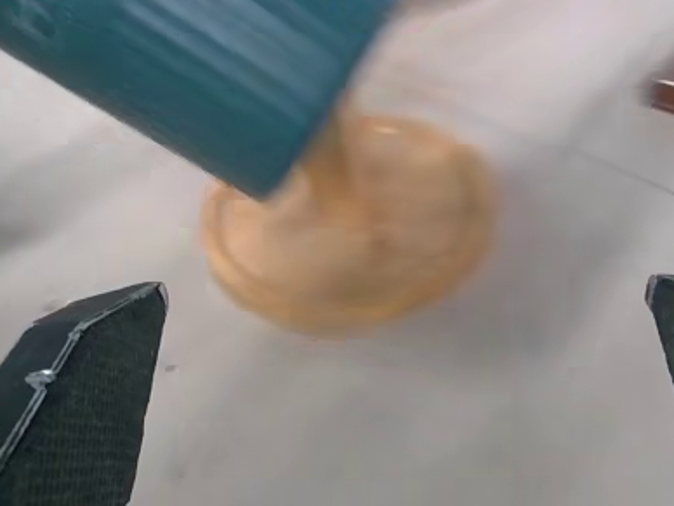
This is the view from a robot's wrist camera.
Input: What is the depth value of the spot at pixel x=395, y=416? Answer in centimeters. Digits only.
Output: 21.2
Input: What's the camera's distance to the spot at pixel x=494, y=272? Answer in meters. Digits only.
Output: 0.247
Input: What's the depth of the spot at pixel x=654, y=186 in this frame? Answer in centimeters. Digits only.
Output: 26.6
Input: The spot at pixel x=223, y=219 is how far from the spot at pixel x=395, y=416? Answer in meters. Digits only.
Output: 0.120
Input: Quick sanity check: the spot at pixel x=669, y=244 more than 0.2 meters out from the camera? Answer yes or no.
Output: Yes.
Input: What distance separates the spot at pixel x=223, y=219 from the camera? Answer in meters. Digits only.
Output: 0.290
